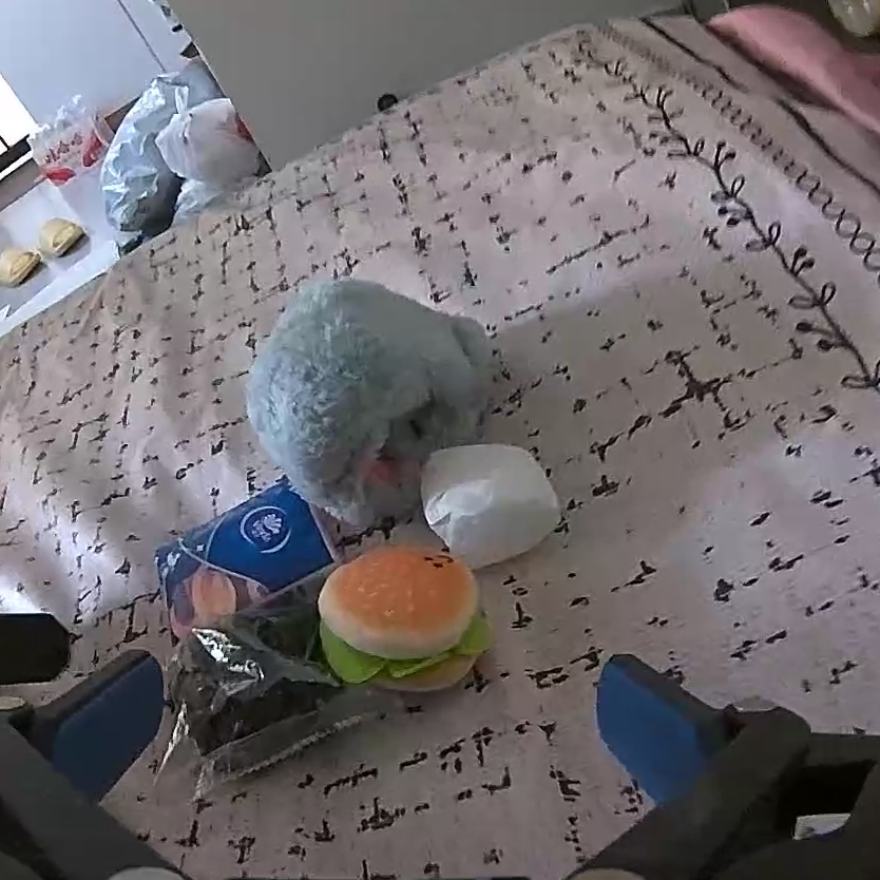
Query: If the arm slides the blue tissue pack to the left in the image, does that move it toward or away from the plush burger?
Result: away from
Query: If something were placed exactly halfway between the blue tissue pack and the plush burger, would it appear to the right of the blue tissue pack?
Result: yes
